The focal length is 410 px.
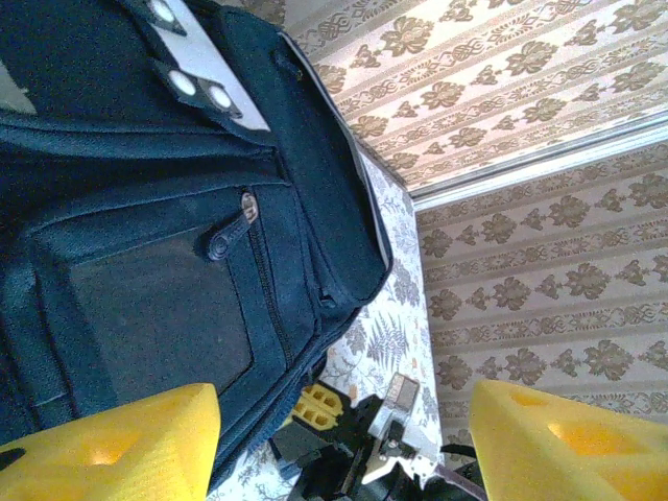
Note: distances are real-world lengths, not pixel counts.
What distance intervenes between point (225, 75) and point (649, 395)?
2.561 ft

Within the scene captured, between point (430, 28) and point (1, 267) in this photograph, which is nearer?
point (1, 267)

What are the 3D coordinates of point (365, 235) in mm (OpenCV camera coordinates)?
(23, -13, 338)

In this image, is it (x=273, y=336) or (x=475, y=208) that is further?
(x=475, y=208)

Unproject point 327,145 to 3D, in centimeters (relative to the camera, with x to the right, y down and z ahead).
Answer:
(-0.9, -8.9, 34.5)

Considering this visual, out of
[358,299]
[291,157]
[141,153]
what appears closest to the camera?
[141,153]

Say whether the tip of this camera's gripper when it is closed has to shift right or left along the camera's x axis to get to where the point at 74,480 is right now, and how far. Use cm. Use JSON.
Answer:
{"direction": "left", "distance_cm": 4.0}

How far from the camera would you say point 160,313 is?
169 mm

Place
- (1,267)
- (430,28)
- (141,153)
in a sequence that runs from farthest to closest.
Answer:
(430,28), (141,153), (1,267)

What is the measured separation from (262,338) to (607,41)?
0.65 m

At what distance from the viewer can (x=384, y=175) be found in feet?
2.61

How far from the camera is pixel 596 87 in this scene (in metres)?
0.66

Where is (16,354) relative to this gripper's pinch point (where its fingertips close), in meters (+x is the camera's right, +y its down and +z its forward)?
(-0.101, -0.003, 0.030)

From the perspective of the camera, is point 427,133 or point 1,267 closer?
point 1,267

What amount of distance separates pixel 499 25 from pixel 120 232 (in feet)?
1.86

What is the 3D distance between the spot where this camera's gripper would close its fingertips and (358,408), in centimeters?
28.5

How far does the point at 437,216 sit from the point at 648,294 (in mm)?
422

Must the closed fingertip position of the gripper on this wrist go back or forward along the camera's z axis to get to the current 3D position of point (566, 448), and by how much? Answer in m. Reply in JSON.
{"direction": "back", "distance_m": 0.032}

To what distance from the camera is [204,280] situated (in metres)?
0.19

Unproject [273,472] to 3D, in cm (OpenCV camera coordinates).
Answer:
(-6.0, 20.8, 38.0)

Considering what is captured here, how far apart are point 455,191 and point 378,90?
0.35m

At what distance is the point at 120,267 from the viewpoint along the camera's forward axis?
15.5 cm

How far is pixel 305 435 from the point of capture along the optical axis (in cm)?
33.4

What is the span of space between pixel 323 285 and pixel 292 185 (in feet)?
0.23

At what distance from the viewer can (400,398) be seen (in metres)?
0.31

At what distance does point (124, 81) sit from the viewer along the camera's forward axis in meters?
0.17

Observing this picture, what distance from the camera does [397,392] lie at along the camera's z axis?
315 mm
